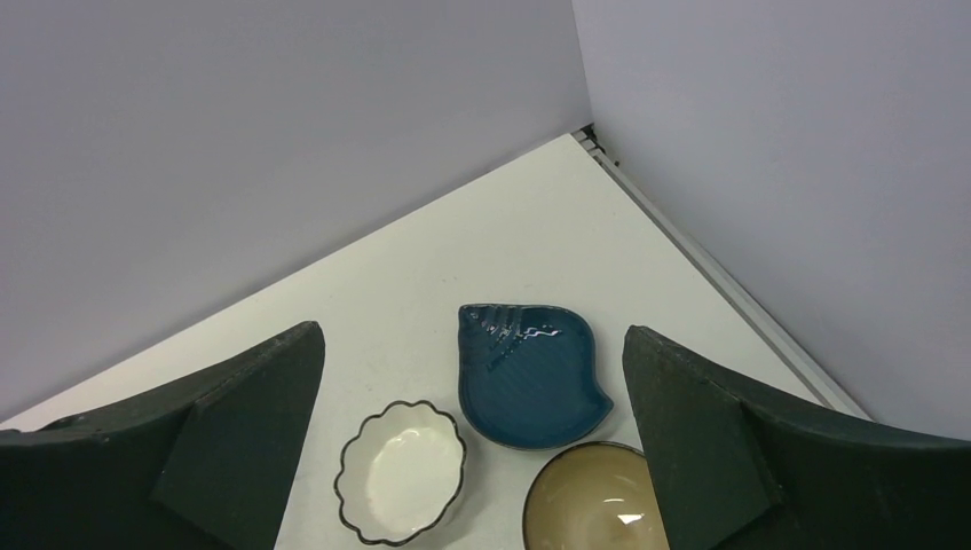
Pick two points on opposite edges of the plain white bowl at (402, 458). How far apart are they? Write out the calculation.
Real span ~ 12.5 cm
Edge pixels: (348, 442), (449, 505)
Span in the image = sqrt((449 - 348)**2 + (505 - 442)**2) = 119 px
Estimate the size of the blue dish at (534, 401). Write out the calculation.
Real span ~ 14.6 cm
Edge pixels: (459, 377), (594, 377)
Span in the image = 594 - 459 = 135 px
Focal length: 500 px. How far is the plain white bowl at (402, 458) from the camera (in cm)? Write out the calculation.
Distance from the camera = focal length * real span / span in the image = 500 * 12.5 / 119 = 52.5 cm
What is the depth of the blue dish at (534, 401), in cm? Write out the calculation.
Distance from the camera = focal length * real span / span in the image = 500 * 14.6 / 135 = 54.1 cm
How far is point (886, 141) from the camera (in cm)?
32.8
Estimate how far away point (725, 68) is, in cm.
44.5
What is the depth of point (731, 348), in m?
0.50
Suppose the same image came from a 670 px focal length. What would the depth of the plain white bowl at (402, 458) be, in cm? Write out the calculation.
Distance from the camera = focal length * real span / span in the image = 670 * 12.5 / 119 = 70.4 cm
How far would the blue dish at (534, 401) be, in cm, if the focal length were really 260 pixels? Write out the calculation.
Distance from the camera = focal length * real span / span in the image = 260 * 14.6 / 135 = 28.1 cm
